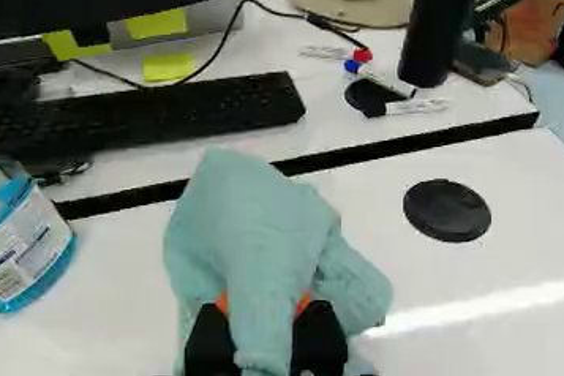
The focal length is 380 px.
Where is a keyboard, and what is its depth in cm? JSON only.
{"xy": [154, 124], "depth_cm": 50.0}
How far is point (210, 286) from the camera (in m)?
0.155
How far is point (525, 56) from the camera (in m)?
1.892
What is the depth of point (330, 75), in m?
0.587
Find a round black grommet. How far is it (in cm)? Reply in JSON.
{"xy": [447, 209], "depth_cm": 41.3}
